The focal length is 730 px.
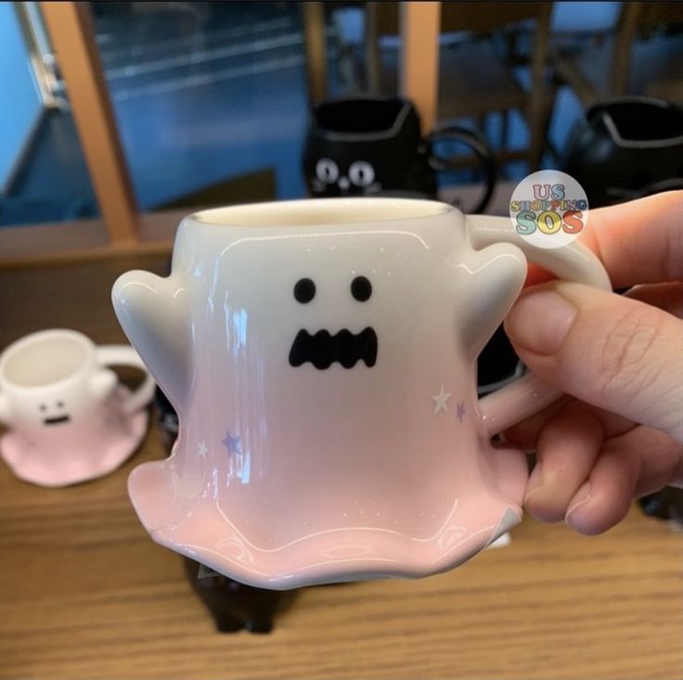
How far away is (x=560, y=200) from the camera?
25 centimetres

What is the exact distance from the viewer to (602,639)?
16.7 inches

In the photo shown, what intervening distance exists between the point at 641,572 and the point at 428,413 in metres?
0.28

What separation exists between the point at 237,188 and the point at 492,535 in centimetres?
46

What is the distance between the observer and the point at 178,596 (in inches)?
17.8

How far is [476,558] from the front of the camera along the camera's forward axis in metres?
0.46

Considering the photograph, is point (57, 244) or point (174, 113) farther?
point (174, 113)

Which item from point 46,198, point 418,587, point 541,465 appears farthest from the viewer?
point 46,198

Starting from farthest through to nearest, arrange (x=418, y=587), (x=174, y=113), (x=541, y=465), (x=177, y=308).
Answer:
(x=174, y=113), (x=418, y=587), (x=541, y=465), (x=177, y=308)

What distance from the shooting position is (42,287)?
2.00ft

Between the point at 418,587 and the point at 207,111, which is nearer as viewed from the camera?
the point at 418,587

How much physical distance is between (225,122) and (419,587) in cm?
65

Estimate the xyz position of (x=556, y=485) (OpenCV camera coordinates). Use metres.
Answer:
(0.09, 0.06, 0.32)

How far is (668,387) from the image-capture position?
0.90ft

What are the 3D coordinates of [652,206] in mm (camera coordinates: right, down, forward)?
(149, -64, 353)

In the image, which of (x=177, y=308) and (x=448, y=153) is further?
(x=448, y=153)

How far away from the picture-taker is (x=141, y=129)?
2.71ft

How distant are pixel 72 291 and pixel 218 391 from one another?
0.39 metres

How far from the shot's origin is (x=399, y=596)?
447 mm

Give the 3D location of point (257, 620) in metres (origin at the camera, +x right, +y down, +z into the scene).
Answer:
(-0.05, 0.16, 0.42)

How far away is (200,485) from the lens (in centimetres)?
27

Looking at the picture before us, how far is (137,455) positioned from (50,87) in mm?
354

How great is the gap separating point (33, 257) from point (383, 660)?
0.42 m
